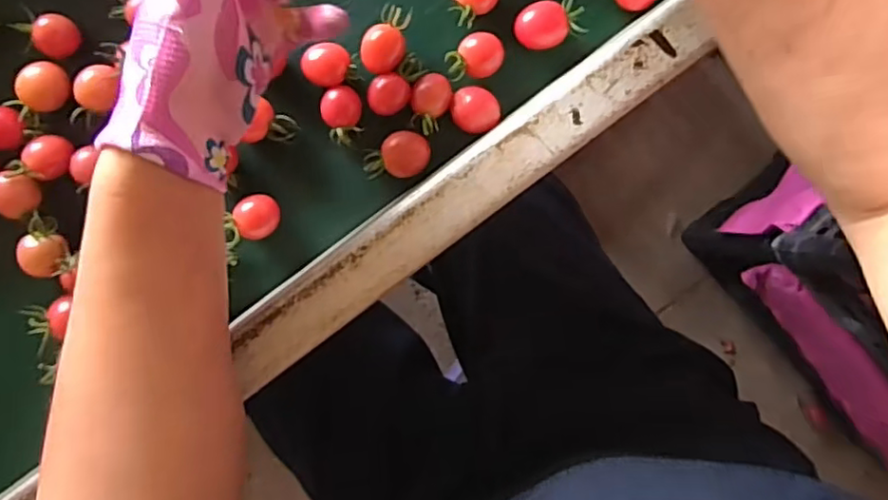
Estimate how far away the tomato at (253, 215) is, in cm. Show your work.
Opposite edges: (231, 217), (281, 217)
Actual span ≈ 2.9 cm
Span in the image = 281 - 231 = 50 px
Focal length ≈ 630 px
Depth = focal length * actual span / span in the image = 630 * 2.9 / 50 = 36.5 cm
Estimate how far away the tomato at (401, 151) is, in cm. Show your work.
Opposite edges: (365, 156), (431, 156)
Actual span ≈ 3.9 cm
Span in the image = 431 - 365 = 66 px
Depth = focal length * actual span / span in the image = 630 * 3.9 / 66 = 37.2 cm
